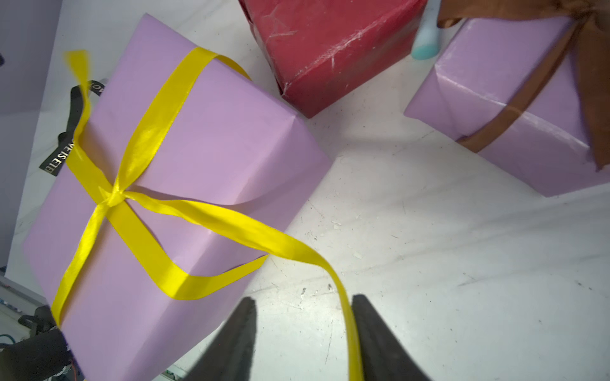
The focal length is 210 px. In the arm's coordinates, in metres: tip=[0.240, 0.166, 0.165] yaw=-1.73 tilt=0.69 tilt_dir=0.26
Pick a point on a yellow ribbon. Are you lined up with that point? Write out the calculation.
Yellow ribbon: at (211, 214)
Going straight down, the gripper lands at: (345, 257)
Gap right in the picture ~ -0.067 m
Gap up in the picture ~ 0.039 m
Picture right, in the arm's axes = (cos(yaw), sin(yaw)) = (cos(-1.73), sin(-1.73)) = (-0.159, -0.987)
Picture up, in the arm's axes = (-sin(yaw), cos(yaw)) = (0.987, -0.159)
Move = gap right * picture right + gap up * picture up = -0.067 * (-0.159, -0.987) + 0.039 * (0.987, -0.159) = (0.049, 0.060) m
New position = tip + move = (0.240, 0.166) + (0.049, 0.060) = (0.289, 0.226) m
Distance to move = sqrt(0.049**2 + 0.060**2) = 0.077 m
Lined up (within 0.02 m)? 0.077 >= 0.02, so no
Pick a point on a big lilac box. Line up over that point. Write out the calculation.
Big lilac box: at (214, 132)
Going straight down, the gripper lands at: (345, 257)
Gap right in the picture ~ -0.067 m
Gap up in the picture ~ 0.090 m
Picture right, in the arm's axes = (cos(yaw), sin(yaw)) = (cos(-1.73), sin(-1.73)) = (-0.159, -0.987)
Picture up, in the arm's axes = (-sin(yaw), cos(yaw)) = (0.987, -0.159)
Move = gap right * picture right + gap up * picture up = -0.067 * (-0.159, -0.987) + 0.090 * (0.987, -0.159) = (0.099, 0.052) m
New position = tip + move = (0.240, 0.166) + (0.099, 0.052) = (0.339, 0.218) m
Distance to move = sqrt(0.099**2 + 0.052**2) = 0.112 m
Already lined up (within 0.02 m)? 0.112 >= 0.02, so no
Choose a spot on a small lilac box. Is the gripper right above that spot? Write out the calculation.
Small lilac box: at (527, 115)
Going straight down, the gripper lands at: (345, 257)
Gap right in the picture ~ 0.129 m
Gap up in the picture ~ 0.100 m
Picture right, in the arm's axes = (cos(yaw), sin(yaw)) = (cos(-1.73), sin(-1.73)) = (-0.159, -0.987)
Picture up, in the arm's axes = (-sin(yaw), cos(yaw)) = (0.987, -0.159)
Move = gap right * picture right + gap up * picture up = 0.129 * (-0.159, -0.987) + 0.100 * (0.987, -0.159) = (0.078, -0.143) m
New position = tip + move = (0.240, 0.166) + (0.078, -0.143) = (0.318, 0.023) m
Distance to move = sqrt(0.078**2 + (-0.143)**2) = 0.163 m
Lined up (within 0.02 m)? 0.163 >= 0.02, so no
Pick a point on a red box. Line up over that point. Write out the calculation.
Red box: at (330, 42)
Going straight down, the gripper lands at: (345, 257)
Gap right in the picture ~ 0.001 m
Gap up in the picture ~ 0.181 m
Picture right, in the arm's axes = (cos(yaw), sin(yaw)) = (cos(-1.73), sin(-1.73)) = (-0.159, -0.987)
Picture up, in the arm's axes = (-sin(yaw), cos(yaw)) = (0.987, -0.159)
Move = gap right * picture right + gap up * picture up = 0.001 * (-0.159, -0.987) + 0.181 * (0.987, -0.159) = (0.178, -0.030) m
New position = tip + move = (0.240, 0.166) + (0.178, -0.030) = (0.418, 0.136) m
Distance to move = sqrt(0.178**2 + (-0.030)**2) = 0.181 m
Already lined up (within 0.02 m)? 0.181 >= 0.02, so no
